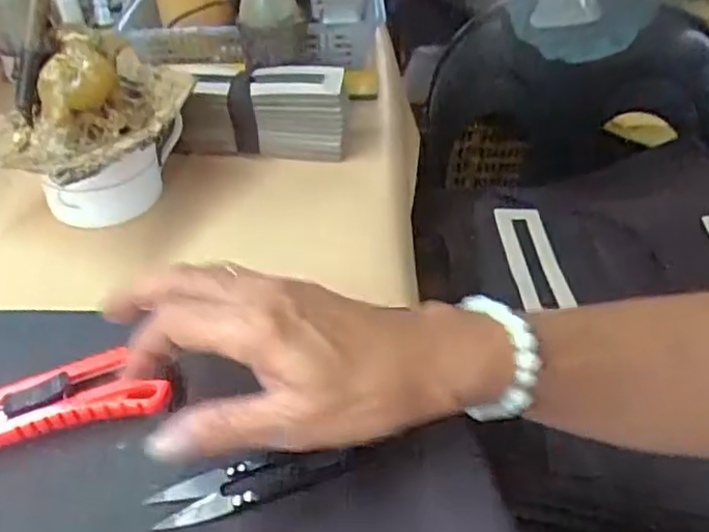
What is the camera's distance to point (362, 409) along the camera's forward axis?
0.871 feet

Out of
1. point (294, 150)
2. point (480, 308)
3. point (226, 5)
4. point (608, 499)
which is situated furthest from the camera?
point (226, 5)

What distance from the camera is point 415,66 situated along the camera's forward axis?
4.925 feet

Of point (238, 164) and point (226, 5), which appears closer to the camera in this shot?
point (238, 164)

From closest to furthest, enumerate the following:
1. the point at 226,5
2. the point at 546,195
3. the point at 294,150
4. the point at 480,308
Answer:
the point at 480,308, the point at 294,150, the point at 226,5, the point at 546,195

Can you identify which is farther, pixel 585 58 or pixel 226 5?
pixel 585 58

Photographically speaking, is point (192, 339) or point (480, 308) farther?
point (480, 308)

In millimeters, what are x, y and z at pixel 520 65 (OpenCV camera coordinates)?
(205, -248, 871)

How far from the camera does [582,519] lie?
48.8 centimetres

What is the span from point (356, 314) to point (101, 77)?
26.3 cm

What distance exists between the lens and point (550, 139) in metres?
0.89

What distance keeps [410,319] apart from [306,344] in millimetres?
51

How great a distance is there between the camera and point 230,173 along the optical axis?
20.69 inches

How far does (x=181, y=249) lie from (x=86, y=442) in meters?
0.21

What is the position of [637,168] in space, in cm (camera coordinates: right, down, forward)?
(30.5, -10.6, 77.2)

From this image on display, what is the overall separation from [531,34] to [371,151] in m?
0.41

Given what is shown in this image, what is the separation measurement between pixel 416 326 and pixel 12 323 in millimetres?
237

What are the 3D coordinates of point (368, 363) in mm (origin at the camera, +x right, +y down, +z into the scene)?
(5, 37, 268)

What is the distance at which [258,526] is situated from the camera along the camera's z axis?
28.5 cm

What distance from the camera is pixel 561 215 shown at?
0.70m

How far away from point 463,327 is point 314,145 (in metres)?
0.28

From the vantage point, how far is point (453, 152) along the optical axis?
0.87m

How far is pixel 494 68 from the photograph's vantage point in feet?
2.82
